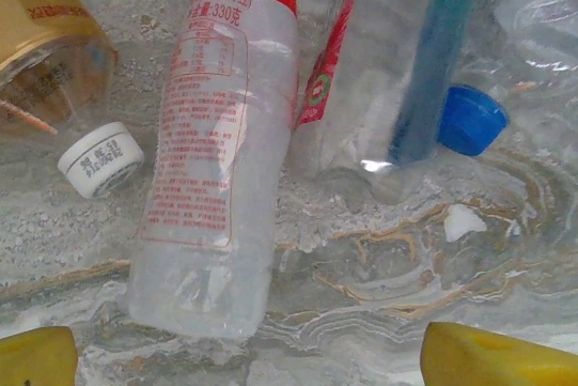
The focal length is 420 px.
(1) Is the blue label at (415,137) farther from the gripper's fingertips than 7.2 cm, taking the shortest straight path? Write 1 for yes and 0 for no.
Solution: 1
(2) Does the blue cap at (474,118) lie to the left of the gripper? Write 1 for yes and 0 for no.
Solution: 0
